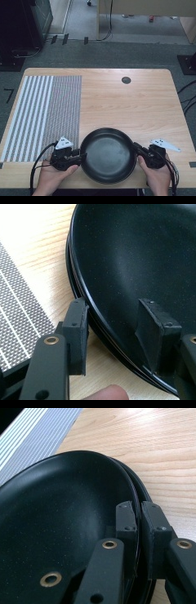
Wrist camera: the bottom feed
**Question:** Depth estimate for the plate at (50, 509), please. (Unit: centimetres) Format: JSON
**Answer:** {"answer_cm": 20.0}

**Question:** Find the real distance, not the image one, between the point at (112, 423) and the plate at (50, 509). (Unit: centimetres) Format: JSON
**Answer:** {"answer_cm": 17.4}

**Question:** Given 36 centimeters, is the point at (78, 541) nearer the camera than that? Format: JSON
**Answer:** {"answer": true}

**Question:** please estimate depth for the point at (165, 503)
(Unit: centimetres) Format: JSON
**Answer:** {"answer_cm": 15.6}

